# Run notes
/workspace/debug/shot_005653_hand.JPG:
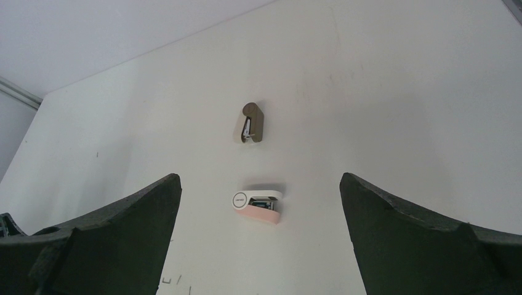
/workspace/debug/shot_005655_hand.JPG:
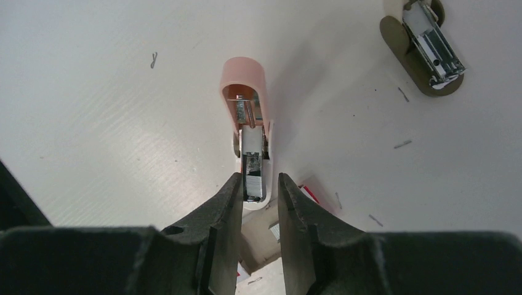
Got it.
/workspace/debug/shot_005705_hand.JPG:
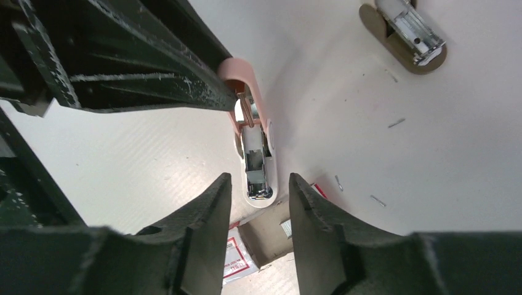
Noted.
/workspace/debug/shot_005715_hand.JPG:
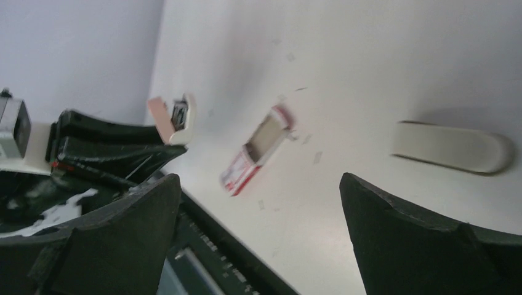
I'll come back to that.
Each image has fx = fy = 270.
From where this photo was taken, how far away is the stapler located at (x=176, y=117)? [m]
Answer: 0.290
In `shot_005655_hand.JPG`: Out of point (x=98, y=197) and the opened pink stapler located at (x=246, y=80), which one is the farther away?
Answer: point (x=98, y=197)
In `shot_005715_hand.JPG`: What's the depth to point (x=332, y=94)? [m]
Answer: 0.263
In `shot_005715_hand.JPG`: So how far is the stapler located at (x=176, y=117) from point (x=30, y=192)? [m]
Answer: 0.182
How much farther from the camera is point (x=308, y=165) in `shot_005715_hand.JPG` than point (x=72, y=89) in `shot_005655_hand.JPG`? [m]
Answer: 0.068
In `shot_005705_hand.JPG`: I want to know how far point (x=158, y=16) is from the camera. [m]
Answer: 0.129
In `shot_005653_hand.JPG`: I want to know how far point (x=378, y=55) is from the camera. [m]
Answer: 0.401
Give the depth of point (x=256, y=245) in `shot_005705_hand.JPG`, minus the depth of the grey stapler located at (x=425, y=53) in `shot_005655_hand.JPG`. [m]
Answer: 0.047
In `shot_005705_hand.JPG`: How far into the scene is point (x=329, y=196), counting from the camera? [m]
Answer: 0.200
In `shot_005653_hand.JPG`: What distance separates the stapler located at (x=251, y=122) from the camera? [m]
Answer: 0.402
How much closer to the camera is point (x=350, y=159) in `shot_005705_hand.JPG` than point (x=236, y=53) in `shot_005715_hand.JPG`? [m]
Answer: 0.213
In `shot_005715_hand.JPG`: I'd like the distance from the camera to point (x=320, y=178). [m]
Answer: 0.266
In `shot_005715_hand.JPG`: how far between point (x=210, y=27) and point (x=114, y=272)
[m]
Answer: 0.483
